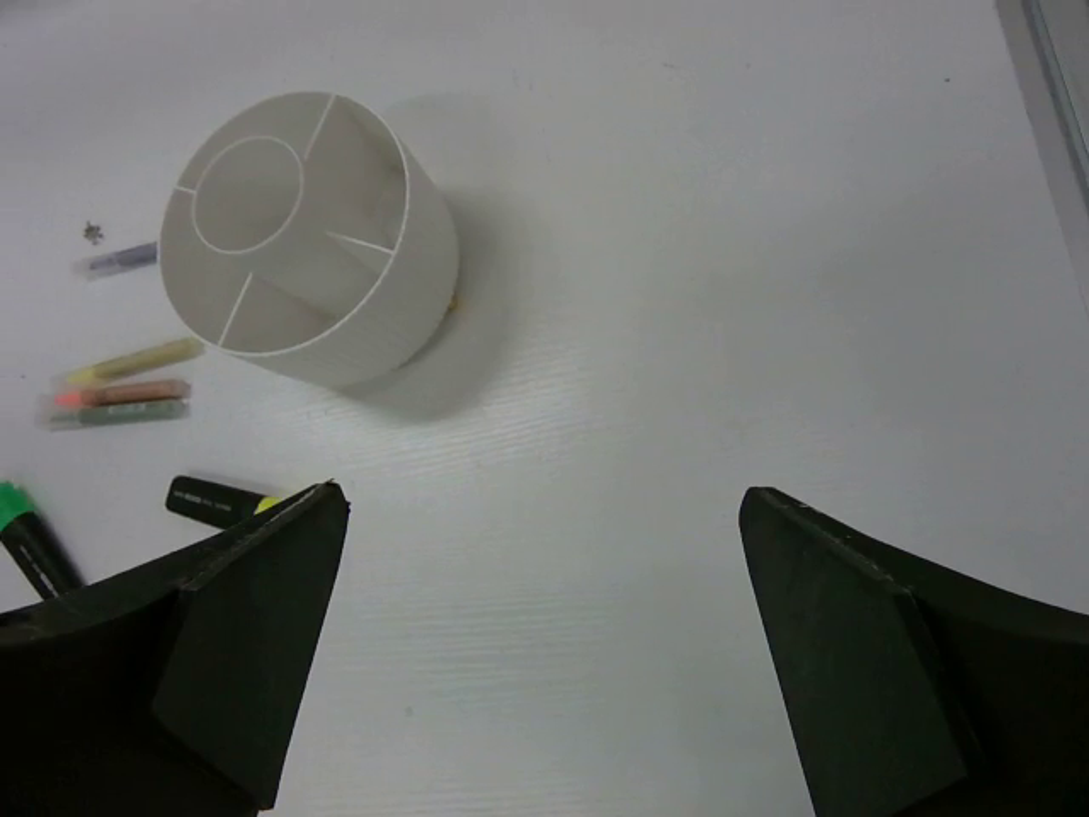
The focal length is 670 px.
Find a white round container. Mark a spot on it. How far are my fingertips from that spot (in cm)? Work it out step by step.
Where the fingertips would meet: at (538, 499), depth ~ 14.9 cm
White round container: at (308, 242), depth ~ 32.7 cm
Forward = object depth - fingertip depth = 32.7 - 14.9 = 17.8 cm
Right of the fingertips ~ -11.2 cm
Down from the fingertips ~ -10.1 cm
Distance = sqrt(forward**2 + right**2 + down**2) = sqrt(17.8**2 + (-11.2)**2 + (-10.1)**2) = 23.3 cm
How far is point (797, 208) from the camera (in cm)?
37.1
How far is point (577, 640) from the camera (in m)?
0.35
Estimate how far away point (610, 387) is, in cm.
37.7
